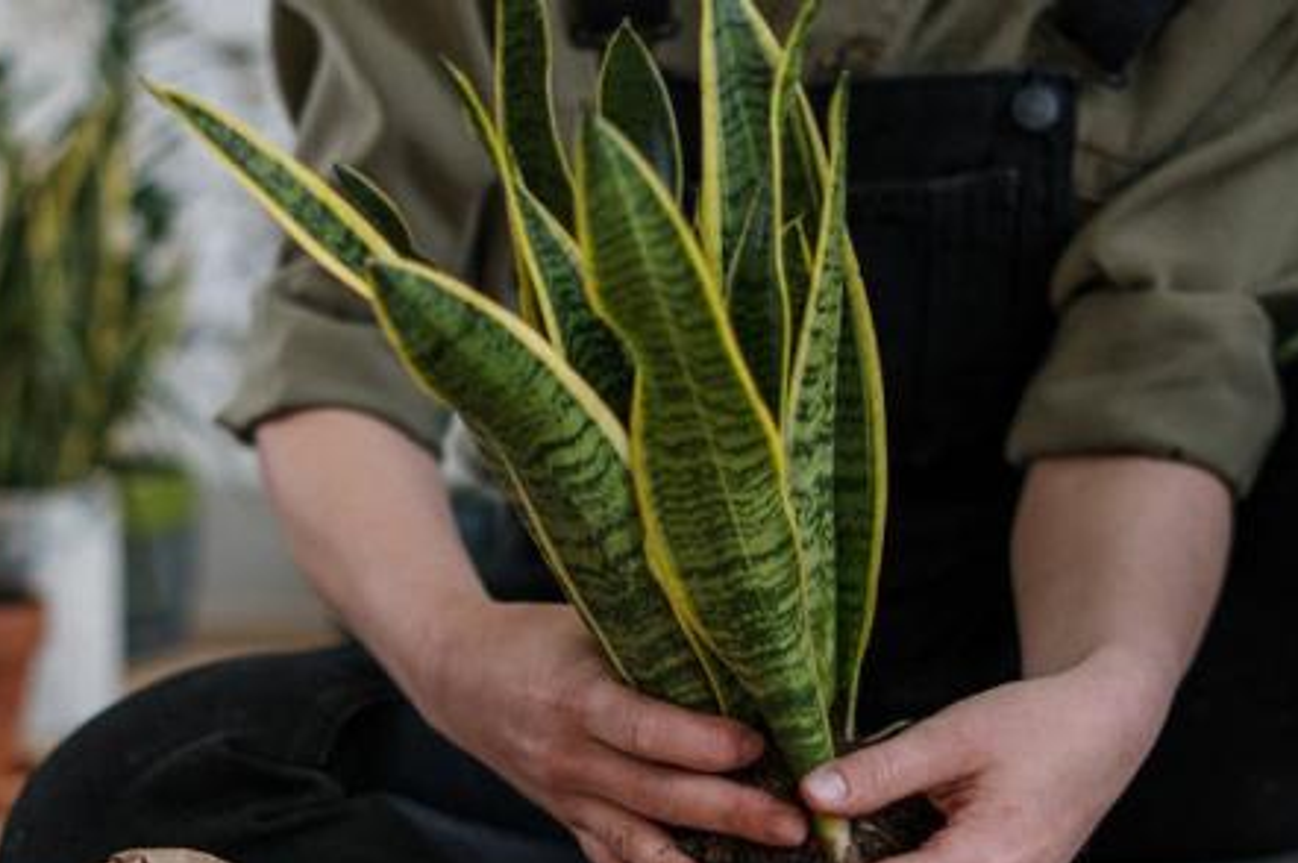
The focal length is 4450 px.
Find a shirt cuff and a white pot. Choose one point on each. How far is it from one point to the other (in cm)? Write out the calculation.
Shirt cuff: at (1158, 383), depth ≈ 191.4 cm
White pot: at (66, 588), depth ≈ 304.4 cm
Difference in the image plane ≈ 57.8 cm
Depth difference = 304.4 − 191.4 = 113.0 cm
Total distance = √(difference in the image plane² + depth difference²) = √(57.8² + 113.0²) = 126.9 cm
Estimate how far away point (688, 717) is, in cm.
170.5
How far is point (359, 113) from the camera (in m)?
1.99
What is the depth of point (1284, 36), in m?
1.98
